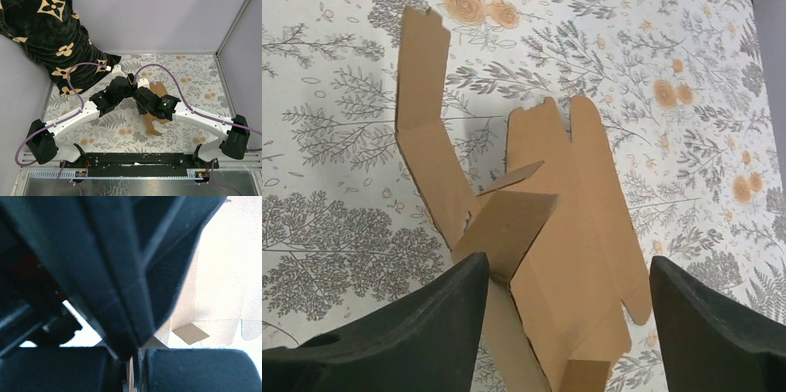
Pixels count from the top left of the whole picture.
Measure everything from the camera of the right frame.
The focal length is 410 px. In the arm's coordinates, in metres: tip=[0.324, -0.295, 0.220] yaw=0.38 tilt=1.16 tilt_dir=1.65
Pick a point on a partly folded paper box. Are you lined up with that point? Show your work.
Partly folded paper box: at (581, 219)
Spot straight below the gripper: (423, 280)
Offset right in the picture ≈ 0.149 m
Offset up in the picture ≈ 0.065 m
Picture right, in the arm's axes = (cos(yaw), sin(yaw)) = (cos(0.38), sin(0.38)) = (0.929, 0.371)
Picture up, in the arm's axes = (-sin(yaw), cos(yaw)) = (-0.371, 0.929)
Move = offset right · picture right + offset up · picture up = 0.149 · (0.929, 0.371) + 0.065 · (-0.371, 0.929) = (0.114, 0.116) m
New position = tip + move = (0.324, -0.295) + (0.114, 0.116) = (0.438, -0.179) m
Length of the move = √(0.114² + 0.116²) = 0.163 m
Lined up (within 0.02 m)? 0.163 ≥ 0.02, so no
